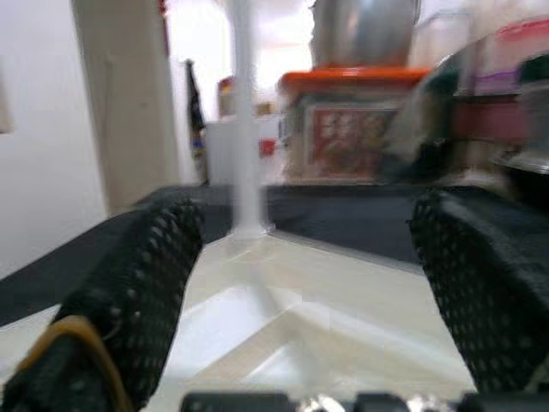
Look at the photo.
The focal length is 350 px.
**Tell me how far it is between point column 276, row 382 and point column 273, row 334. I need it in centimetres. A rough figure will do.**
Point column 273, row 334 lies at a distance from point column 276, row 382 of about 6 centimetres.

**What distance is point column 150, row 319 from the camera at? I need it in centimetres. A rough figure will do.**
From where the picture was taken, point column 150, row 319 is about 7 centimetres away.

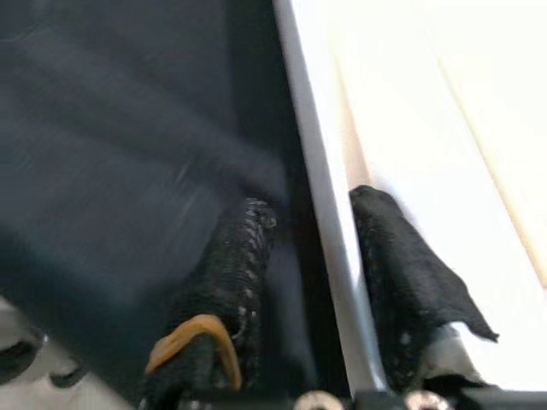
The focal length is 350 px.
**Tell me how far it is between point column 235, row 248 and point column 172, row 99. I need it in centimetres. A rough figure will do.**
Point column 172, row 99 lies at a distance from point column 235, row 248 of about 10 centimetres.

**What distance is point column 41, row 87 from the camera at? I need it in centimetres. A rough figure will do.**
From where the picture was taken, point column 41, row 87 is about 14 centimetres away.

